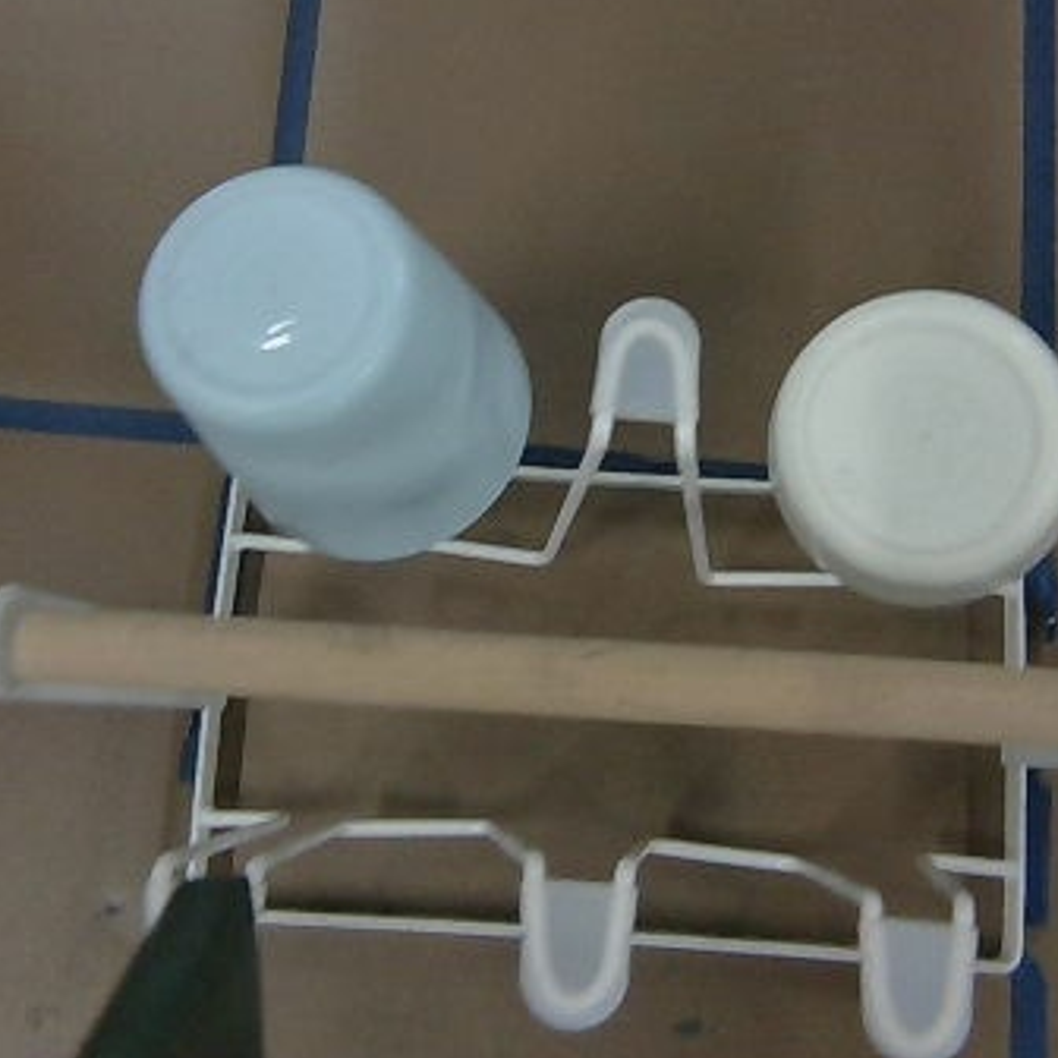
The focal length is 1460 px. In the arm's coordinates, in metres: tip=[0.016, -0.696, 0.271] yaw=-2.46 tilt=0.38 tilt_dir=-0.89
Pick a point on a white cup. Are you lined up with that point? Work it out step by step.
White cup: pixel (322, 347)
Where the gripper would land: (638, 833)
Gap right in the picture ≈ -0.062 m
Gap up in the picture ≈ 0.095 m
Picture right, in the arm's axes = (cos(yaw), sin(yaw)) = (cos(-2.46), sin(-2.46)) = (-0.777, -0.630)
Picture up, in the arm's axes = (-sin(yaw), cos(yaw)) = (0.630, -0.777)
Move = gap right × picture right + gap up × picture up = -0.062 × (-0.777, -0.630) + 0.095 × (0.630, -0.777) = (0.108, -0.035) m
Target = tip + move = (0.016, -0.696) + (0.108, -0.035) = (0.124, -0.731) m
Length of the move = √(0.108² + (-0.035)²) = 0.114 m
Lined up (within 0.02 m)? 0.114 ≥ 0.02, so no
